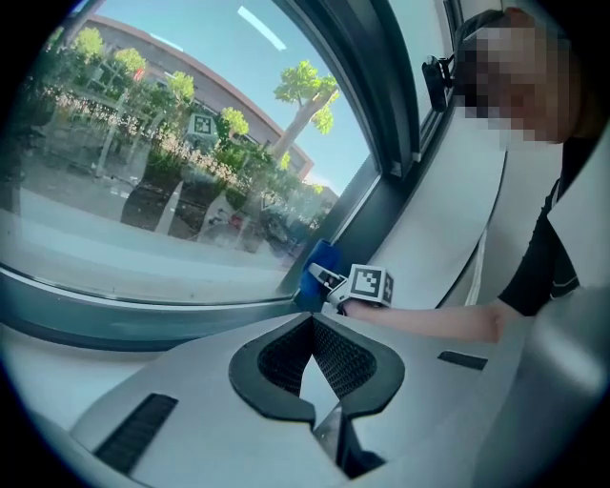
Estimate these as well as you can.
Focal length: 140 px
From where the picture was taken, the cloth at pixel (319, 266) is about 33.5 centimeters away.
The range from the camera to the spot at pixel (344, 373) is 6.9 centimeters.
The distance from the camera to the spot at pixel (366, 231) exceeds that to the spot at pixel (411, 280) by 9.4 centimeters.
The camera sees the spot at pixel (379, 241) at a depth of 42.2 centimeters.
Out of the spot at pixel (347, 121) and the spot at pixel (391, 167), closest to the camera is the spot at pixel (347, 121).
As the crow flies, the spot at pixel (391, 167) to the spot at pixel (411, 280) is 36.5 centimeters.
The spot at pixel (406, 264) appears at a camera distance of 37.1 centimeters.
